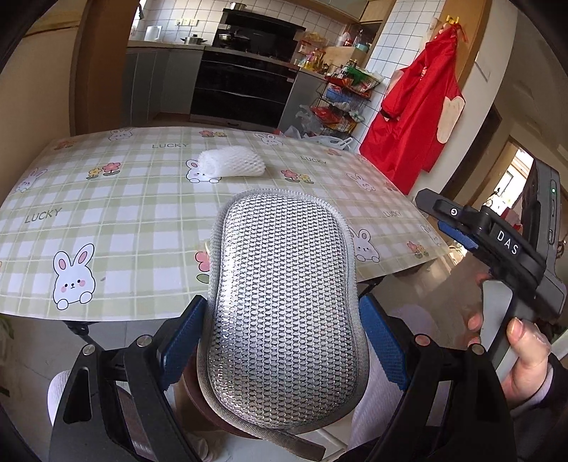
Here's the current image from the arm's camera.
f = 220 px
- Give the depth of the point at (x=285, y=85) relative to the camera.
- 1.738 m
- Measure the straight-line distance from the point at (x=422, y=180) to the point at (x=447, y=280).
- 0.943 m
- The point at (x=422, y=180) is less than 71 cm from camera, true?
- No
